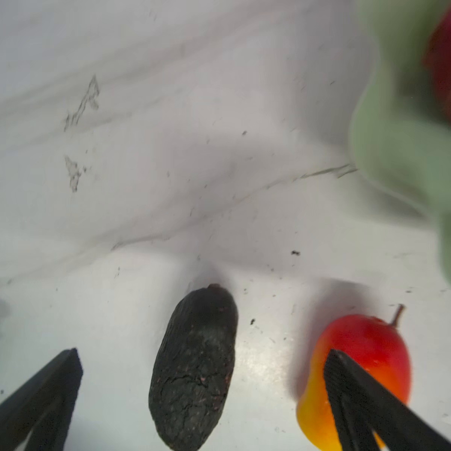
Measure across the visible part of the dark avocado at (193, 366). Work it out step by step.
Physical size: about 4.6 cm
Edge pixels: (156, 358), (231, 376)
Apparent size = sqrt((231 - 156)^2 + (376 - 358)^2) = 77 px
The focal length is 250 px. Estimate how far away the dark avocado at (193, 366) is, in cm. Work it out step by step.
Distance = focal length * physical size / apparent size = 250 * 4.6 / 77 = 14.9 cm
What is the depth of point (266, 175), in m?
0.186
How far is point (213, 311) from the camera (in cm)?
15.8
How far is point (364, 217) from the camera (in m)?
0.176
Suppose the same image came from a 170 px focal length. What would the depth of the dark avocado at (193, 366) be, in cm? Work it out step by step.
Distance = focal length * physical size / apparent size = 170 * 4.6 / 77 = 10.2 cm
